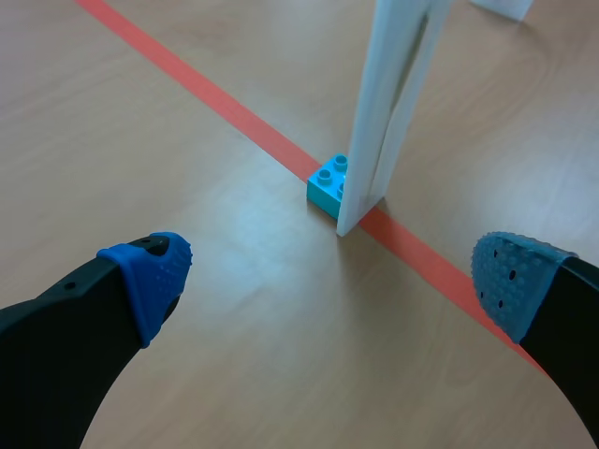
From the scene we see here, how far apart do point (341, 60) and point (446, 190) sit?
0.146 meters

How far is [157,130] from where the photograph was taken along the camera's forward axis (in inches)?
10.14

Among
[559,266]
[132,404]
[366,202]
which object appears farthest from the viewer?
[366,202]

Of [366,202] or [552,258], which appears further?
[366,202]

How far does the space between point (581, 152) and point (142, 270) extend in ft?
1.023

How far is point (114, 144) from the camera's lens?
250mm

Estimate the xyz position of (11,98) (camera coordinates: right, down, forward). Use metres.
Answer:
(-0.212, -0.098, 0.266)

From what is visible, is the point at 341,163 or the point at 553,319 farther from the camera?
the point at 341,163

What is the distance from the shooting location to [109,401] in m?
0.174

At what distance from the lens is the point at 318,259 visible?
0.707ft

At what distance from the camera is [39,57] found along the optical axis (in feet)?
0.950

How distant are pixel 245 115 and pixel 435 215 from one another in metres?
0.151

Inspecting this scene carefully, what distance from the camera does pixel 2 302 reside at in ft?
0.636

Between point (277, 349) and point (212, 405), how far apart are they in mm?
40

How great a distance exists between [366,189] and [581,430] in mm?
159

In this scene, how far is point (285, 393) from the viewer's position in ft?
0.588

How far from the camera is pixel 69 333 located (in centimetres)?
7.0

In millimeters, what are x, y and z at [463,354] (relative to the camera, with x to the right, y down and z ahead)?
(85, 64, 192)

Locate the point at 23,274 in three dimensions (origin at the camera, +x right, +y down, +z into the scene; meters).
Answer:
(-0.155, 0.024, 0.202)

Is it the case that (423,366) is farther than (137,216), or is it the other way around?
(137,216)

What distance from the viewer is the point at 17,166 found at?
0.237 meters

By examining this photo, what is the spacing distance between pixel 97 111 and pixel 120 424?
0.210 metres

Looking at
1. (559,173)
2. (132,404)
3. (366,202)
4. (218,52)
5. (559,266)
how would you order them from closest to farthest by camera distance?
(559,266) → (132,404) → (366,202) → (559,173) → (218,52)
